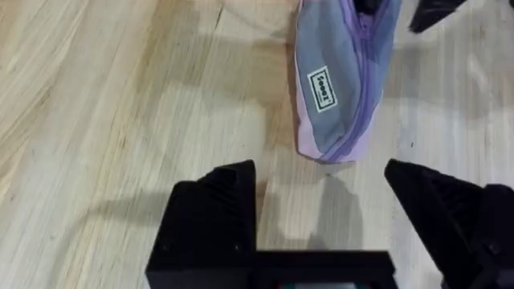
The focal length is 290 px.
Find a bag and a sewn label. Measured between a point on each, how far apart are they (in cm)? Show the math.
Bag: pixel (343, 49), depth ≈ 25.2 cm
Sewn label: pixel (325, 99), depth ≈ 27.0 cm
Offset across the image ≈ 4.2 cm
Depth offset = 27.0 − 25.2 = 1.8 cm
Distance = √(offset across the image² + depth offset²) = √(4.2² + 1.8²) = 4.6 cm
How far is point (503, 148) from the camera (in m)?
0.349
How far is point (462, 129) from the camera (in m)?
0.347
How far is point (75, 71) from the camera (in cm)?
29.6
